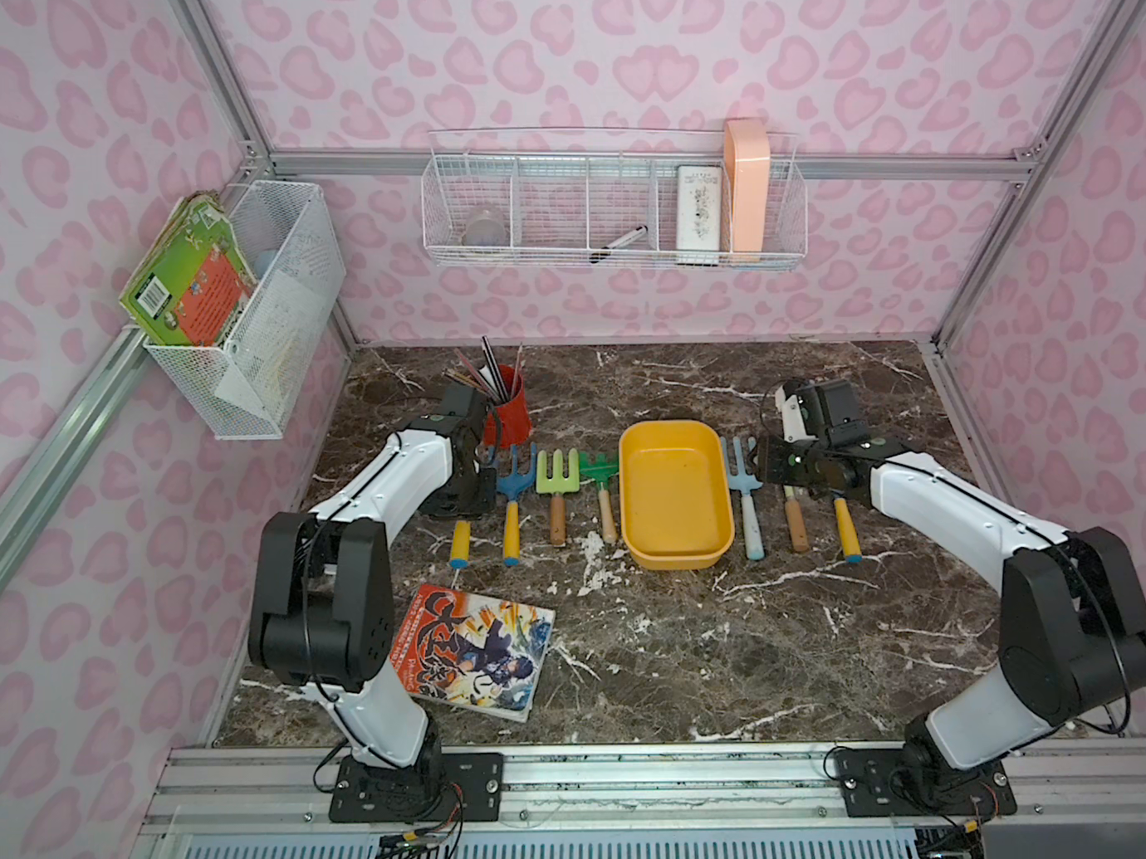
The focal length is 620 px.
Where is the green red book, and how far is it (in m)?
(192, 283), 0.734 m
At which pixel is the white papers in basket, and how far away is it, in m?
(262, 374), 0.837 m
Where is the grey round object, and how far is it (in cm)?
(484, 230), 99.0 cm
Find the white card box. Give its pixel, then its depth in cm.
(698, 189), 93.5 cm
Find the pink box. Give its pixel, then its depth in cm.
(746, 143), 83.5 cm
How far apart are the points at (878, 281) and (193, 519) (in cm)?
117.4
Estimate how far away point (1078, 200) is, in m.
0.93
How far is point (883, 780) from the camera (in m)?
0.74
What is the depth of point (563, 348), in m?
1.24
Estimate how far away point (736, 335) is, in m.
1.27
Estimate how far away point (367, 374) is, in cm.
119.4
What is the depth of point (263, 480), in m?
1.00
